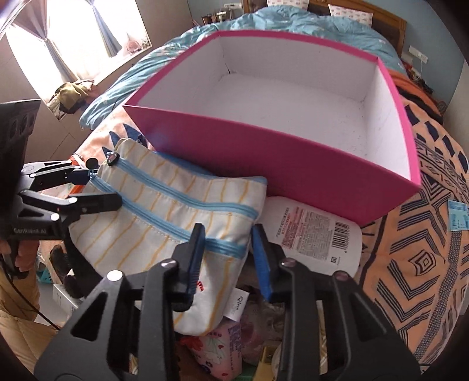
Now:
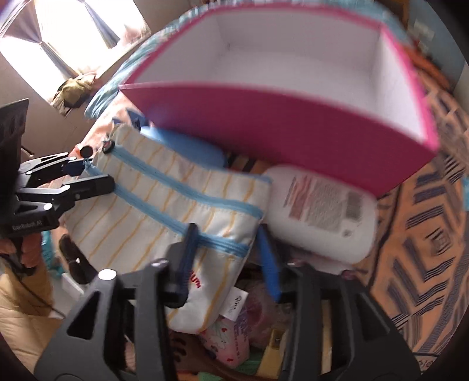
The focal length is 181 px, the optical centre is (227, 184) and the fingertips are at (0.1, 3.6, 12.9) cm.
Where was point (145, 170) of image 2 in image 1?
[149, 182]
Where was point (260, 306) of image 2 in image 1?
[252, 325]
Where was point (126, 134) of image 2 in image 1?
[130, 147]
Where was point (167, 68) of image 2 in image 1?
[169, 90]
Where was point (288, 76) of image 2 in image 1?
[284, 106]
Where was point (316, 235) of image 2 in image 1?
[306, 261]
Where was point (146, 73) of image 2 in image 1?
[148, 95]
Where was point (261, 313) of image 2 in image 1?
[252, 331]
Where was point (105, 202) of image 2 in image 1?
[110, 213]
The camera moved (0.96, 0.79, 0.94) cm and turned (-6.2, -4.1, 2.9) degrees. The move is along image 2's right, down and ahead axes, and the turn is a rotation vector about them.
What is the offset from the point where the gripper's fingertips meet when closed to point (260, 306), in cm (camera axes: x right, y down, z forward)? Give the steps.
Match in image 1: (252, 325)
Lens distortion: too large to triangulate
Estimated depth ≈ 11.9 cm
Right of the camera ≈ 2.6 cm
Down from the camera ≈ 9.8 cm
From the fingertips = (right, down, depth) - fingertips = (2.6, 9.8, 11.9) - (0.1, 3.6, 12.9) = (2.5, 6.2, -1.0) cm
Is that point where the fingertips would close? no
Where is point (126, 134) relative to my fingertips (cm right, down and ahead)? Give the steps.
Match in image 1: (130, 147)
Lens distortion: too large to triangulate
Estimated depth ≈ 17.3 cm
Right of the camera ≈ -11.3 cm
Down from the camera ≈ -5.6 cm
From the fingertips = (right, down, depth) - fingertips = (-11.3, -5.6, 17.3) - (0.1, 3.6, 12.9) = (-11.4, -9.2, 4.4) cm
Is that point where the fingertips would close? no
